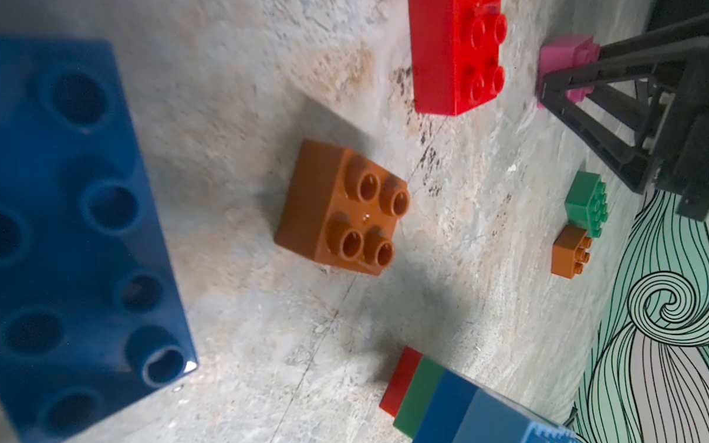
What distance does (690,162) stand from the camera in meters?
0.17

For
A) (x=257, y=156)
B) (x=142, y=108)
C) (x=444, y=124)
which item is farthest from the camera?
(x=444, y=124)

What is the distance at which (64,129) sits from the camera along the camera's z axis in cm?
7.2

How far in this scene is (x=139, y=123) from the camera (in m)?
0.10

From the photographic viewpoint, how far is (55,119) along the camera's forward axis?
0.07 m

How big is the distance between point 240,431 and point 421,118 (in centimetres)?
13.0

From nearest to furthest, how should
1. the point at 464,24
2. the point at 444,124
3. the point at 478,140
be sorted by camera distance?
1. the point at 464,24
2. the point at 444,124
3. the point at 478,140

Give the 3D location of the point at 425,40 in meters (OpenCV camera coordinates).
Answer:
(0.027, -0.060, 0.149)

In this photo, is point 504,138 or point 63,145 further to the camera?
point 504,138

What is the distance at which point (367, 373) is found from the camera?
0.18m

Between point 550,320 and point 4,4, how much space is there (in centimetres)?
42.7

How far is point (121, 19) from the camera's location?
93 millimetres

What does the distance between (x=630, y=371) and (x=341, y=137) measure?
0.78 meters

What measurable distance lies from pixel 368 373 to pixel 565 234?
0.25 metres

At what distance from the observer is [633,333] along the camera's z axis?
2.133 feet

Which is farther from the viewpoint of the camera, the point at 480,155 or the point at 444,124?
the point at 480,155

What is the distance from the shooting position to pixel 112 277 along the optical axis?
0.261 ft

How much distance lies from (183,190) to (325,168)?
0.04 metres

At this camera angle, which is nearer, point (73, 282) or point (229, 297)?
point (73, 282)

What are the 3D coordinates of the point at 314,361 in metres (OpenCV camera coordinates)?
(-0.015, 0.051, 0.151)

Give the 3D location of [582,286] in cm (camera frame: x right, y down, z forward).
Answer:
(29.0, 7.7, 46.1)

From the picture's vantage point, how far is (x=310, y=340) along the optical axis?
14.8 centimetres

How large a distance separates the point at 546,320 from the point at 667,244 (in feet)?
1.49
